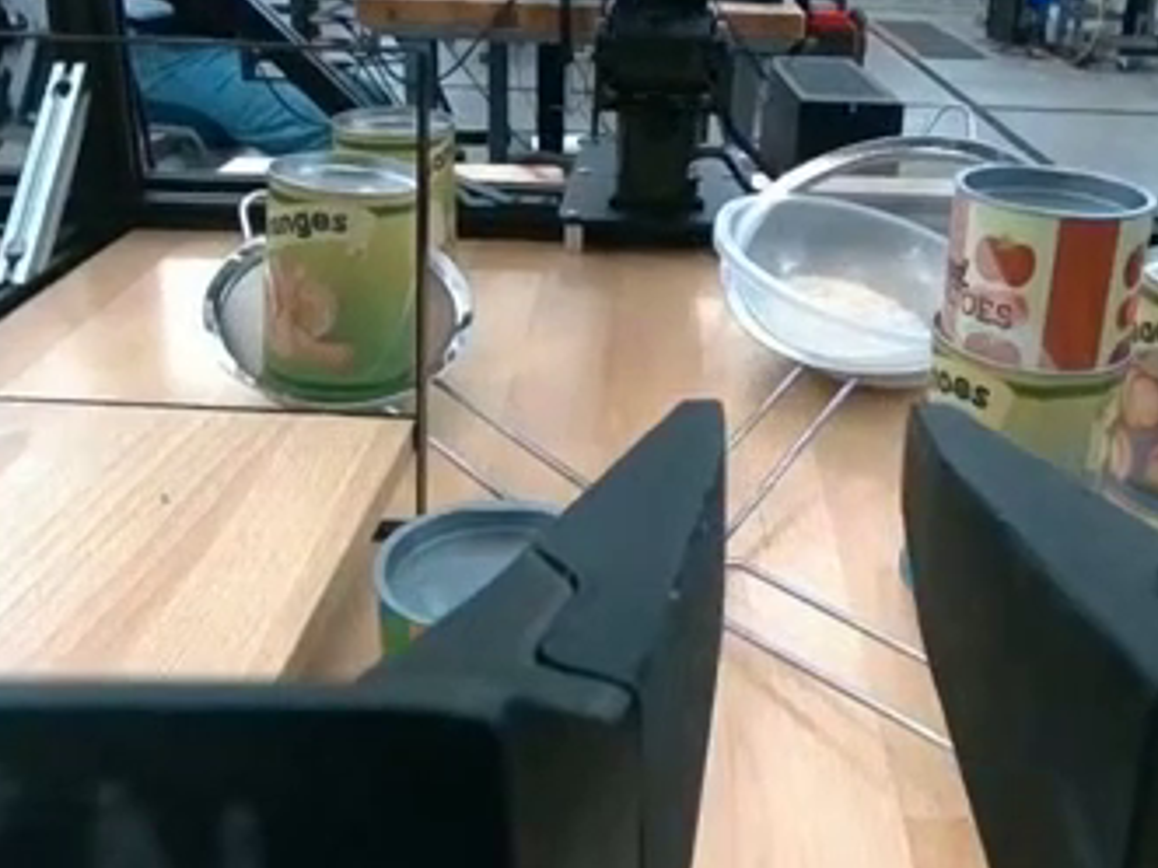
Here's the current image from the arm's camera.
If the steel-topped can at pixel (1047, 222) should be pushed toward the yellow-green labelled can at pixel (341, 201), do the fingers go on its left or right side in the camera image?
Right.
Using clock directions with 12 straight ahead, is the yellow-green labelled can at pixel (341, 201) nearer 3 o'clock or 9 o'clock for someone behind the camera facing the same way?
9 o'clock.
Pulling the steel-topped can at pixel (1047, 222) to centre it in the picture: is the trailing edge its right or left side?
Right.
